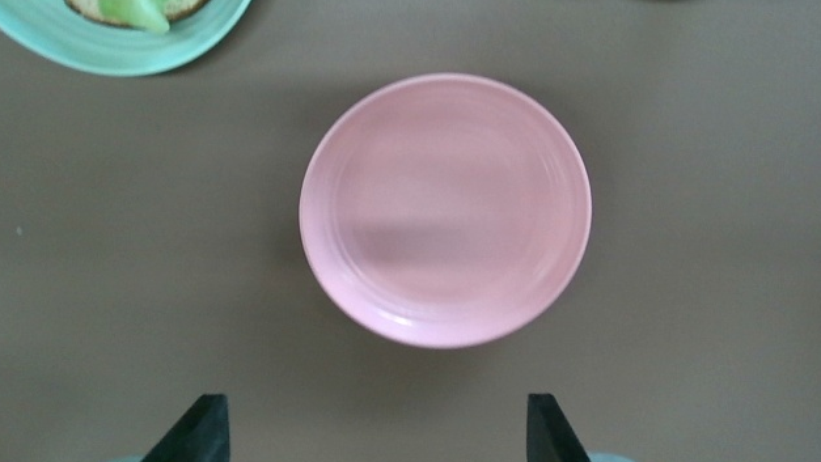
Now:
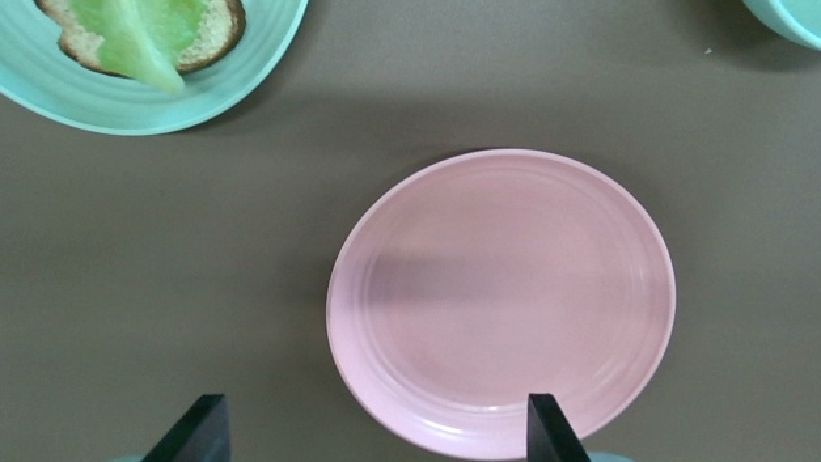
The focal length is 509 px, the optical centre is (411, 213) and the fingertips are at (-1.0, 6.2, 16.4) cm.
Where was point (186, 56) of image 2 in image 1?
[170, 7]
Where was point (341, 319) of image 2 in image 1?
[314, 234]
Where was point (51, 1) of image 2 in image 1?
out of view
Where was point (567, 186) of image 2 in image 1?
[497, 108]
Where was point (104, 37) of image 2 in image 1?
out of view
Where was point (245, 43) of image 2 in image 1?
out of view
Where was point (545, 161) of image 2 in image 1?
[474, 84]
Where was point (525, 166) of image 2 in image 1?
[460, 91]
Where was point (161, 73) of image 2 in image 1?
[150, 17]
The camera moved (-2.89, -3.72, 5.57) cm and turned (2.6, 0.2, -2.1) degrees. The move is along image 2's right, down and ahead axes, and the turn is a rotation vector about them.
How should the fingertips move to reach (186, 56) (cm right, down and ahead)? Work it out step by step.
Match in image 1: (170, 7)
Lens distortion: small, but the shift is too small to rely on once the turn is undone
Depth ≈ 25.1 cm
Right of the camera = (x - centre x) × depth / focal length = (186 - 411) × 25.1 / 509 = -11.1 cm
Down from the camera = (y - centre y) × depth / focal length = (56 - 213) × 25.1 / 509 = -7.7 cm
Offset = (right, down, depth) - fingertips = (-11.1, -7.7, 25.1) - (-1.0, 6.2, 16.4) = (-10.1, -13.9, 8.7) cm
Would the fingertips close on that exact spot? no
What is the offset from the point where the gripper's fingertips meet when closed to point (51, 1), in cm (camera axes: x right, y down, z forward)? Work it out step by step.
Match in image 1: out of view, so can't triangulate
Depth ≈ 24.1 cm
Right of the camera ≈ -17.2 cm
Down from the camera ≈ -10.2 cm
Offset = (right, down, depth) - fingertips = (-17.2, -10.2, 24.1) - (-1.0, 6.2, 16.4) = (-16.2, -16.4, 7.7) cm
Would the fingertips close on that exact spot? no
